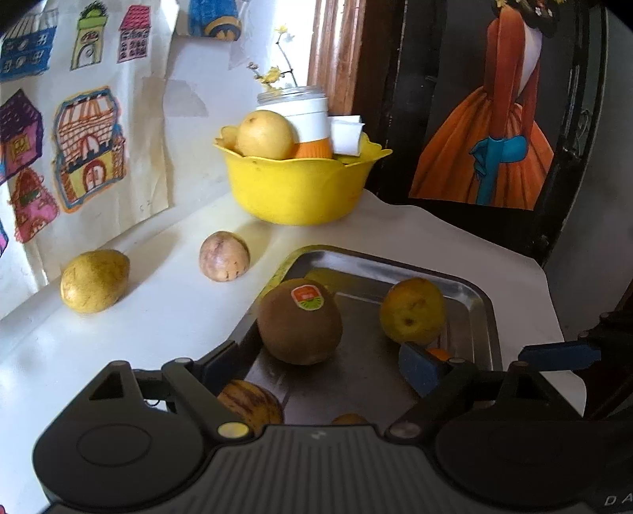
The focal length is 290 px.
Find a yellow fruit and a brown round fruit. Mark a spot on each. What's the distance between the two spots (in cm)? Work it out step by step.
Yellow fruit: pixel (95, 277), depth ≈ 18.8 cm
Brown round fruit: pixel (300, 324), depth ≈ 17.9 cm
Gap in the image plane ≈ 17.2 cm
Depth gap = 18.8 − 17.9 = 0.9 cm
Straight-line distance = √(gap in the image plane² + depth gap²) = √(17.2² + 0.9²) = 17.2 cm
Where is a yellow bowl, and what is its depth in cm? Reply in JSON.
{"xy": [293, 191], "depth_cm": 29.2}
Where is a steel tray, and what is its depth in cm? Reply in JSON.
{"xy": [361, 380], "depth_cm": 19.7}
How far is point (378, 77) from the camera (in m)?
0.467
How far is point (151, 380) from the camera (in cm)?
8.0
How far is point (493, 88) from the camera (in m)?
0.555
